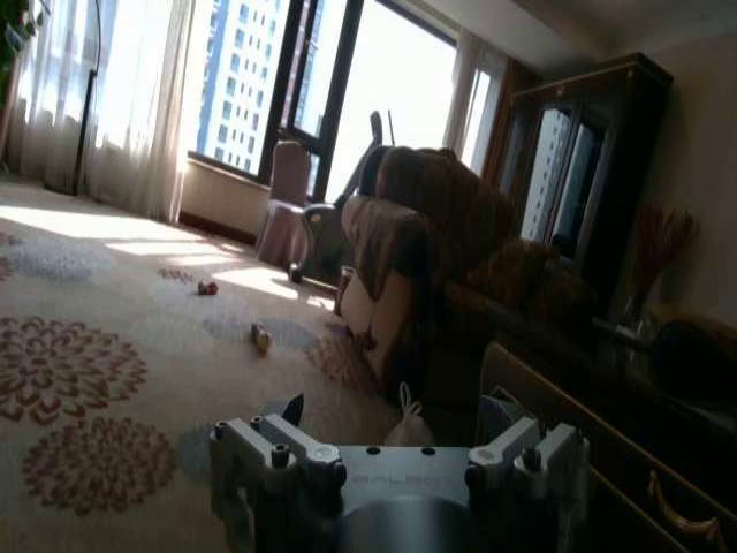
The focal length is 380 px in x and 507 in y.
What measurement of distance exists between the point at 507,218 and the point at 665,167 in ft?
5.053

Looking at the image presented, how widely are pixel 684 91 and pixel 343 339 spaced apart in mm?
2999

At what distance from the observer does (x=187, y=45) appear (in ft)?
11.115

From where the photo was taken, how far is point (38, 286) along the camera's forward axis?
1552mm

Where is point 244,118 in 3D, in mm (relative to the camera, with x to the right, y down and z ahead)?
(-1308, -1248, 3817)

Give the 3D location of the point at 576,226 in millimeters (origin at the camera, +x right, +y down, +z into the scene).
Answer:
(1801, -366, 3315)

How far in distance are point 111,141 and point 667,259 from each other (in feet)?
15.067

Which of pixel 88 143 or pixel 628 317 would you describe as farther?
pixel 88 143

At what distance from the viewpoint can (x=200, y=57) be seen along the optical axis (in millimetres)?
3483

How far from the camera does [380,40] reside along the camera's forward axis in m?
4.089

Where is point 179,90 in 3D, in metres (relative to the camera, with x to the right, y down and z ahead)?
(-1.772, -1.308, 3.413)

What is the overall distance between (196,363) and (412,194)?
1.324 m

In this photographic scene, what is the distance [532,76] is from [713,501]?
4.310 metres

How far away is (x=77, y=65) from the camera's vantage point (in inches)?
123.37

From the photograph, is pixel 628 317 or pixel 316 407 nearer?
pixel 316 407

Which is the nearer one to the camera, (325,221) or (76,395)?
(76,395)

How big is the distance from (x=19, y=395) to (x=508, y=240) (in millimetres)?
2300

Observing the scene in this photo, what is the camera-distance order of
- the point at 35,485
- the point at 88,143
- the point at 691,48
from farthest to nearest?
the point at 88,143 > the point at 691,48 > the point at 35,485

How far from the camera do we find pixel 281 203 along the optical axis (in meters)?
3.544

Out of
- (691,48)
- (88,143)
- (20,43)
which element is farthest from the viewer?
(88,143)

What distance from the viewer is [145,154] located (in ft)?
11.164

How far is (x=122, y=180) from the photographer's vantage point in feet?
11.085

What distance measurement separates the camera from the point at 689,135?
2.812 metres
